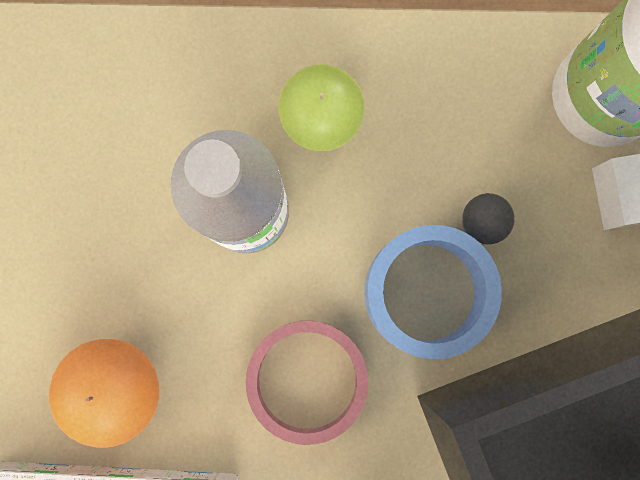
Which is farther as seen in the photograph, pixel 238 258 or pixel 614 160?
pixel 238 258

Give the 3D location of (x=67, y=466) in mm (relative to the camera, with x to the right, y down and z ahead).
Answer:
(-195, 175, 638)

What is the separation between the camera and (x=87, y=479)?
61.1 cm

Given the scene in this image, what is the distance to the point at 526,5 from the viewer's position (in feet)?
4.494

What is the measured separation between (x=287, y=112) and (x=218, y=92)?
8.1 cm

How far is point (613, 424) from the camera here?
64.5 centimetres

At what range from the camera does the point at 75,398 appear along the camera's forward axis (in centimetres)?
57.8

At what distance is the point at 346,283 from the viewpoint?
2.154 ft

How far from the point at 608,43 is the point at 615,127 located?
85 millimetres

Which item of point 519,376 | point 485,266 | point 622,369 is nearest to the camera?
point 622,369

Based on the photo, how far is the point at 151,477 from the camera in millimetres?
615

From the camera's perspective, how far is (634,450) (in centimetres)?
64.4

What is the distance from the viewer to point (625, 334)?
56.7 cm

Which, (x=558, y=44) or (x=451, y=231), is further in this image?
(x=558, y=44)

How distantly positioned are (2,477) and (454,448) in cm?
33.7

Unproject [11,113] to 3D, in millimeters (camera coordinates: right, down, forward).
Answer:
(-249, -102, 667)

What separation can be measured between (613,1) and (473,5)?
232 mm
